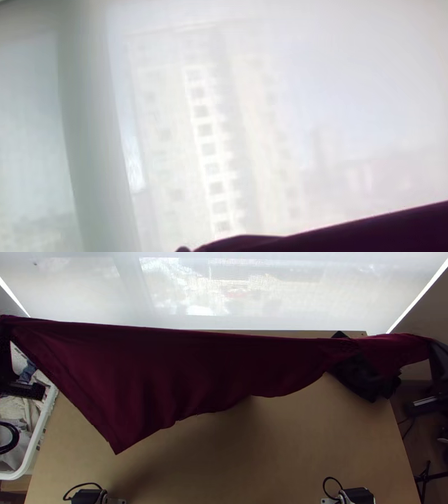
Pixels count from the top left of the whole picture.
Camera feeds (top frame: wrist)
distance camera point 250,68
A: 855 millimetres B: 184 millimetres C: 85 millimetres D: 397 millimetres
A
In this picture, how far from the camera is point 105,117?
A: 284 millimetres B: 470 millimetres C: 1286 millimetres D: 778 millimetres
D
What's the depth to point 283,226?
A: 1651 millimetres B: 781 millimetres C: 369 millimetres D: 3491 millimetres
B
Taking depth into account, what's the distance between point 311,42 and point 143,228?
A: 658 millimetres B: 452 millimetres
A
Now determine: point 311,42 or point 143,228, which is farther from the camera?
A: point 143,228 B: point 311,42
B
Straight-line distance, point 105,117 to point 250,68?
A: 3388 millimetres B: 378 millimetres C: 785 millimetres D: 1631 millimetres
B
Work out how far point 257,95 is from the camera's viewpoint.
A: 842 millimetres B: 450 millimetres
A
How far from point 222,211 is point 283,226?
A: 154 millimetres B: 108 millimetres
A
